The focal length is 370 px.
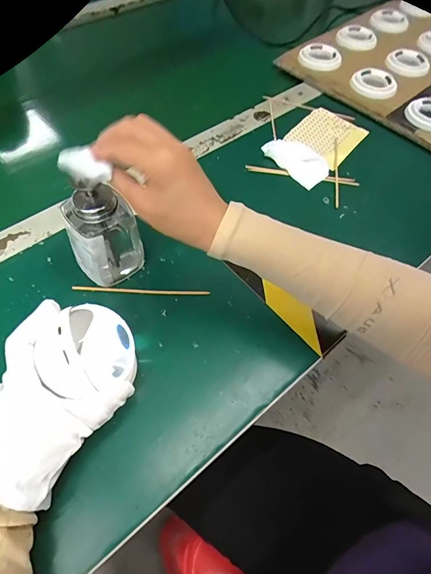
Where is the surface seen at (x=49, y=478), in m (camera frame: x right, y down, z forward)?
(-0.117, 0.135, 0.264)

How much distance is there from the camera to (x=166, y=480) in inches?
12.07

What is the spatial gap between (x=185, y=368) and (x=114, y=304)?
0.10m

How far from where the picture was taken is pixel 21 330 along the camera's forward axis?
28.6cm

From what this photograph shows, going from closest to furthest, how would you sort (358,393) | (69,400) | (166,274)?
1. (69,400)
2. (166,274)
3. (358,393)

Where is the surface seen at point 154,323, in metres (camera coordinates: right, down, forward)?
(-0.061, 0.037, 0.376)

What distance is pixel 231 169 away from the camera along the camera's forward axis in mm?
514

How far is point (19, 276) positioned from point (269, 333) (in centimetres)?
27.2

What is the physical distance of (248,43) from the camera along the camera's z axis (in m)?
0.70

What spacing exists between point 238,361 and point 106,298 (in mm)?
149

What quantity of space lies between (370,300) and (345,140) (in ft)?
1.20

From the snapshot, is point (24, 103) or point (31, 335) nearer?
point (31, 335)

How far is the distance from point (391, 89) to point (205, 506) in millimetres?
715

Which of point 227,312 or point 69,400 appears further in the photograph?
point 227,312

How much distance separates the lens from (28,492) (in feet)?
0.83

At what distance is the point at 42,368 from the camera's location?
288 millimetres

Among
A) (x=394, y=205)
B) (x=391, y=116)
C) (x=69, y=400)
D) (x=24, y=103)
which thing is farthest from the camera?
(x=24, y=103)

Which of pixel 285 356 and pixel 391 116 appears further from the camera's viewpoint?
pixel 391 116

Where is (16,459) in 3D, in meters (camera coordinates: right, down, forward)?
(-0.137, 0.119, 0.258)

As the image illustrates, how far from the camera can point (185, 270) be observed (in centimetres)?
41.5

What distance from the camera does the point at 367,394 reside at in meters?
1.14

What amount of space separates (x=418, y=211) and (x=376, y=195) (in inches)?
3.52

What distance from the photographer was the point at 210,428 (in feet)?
1.06
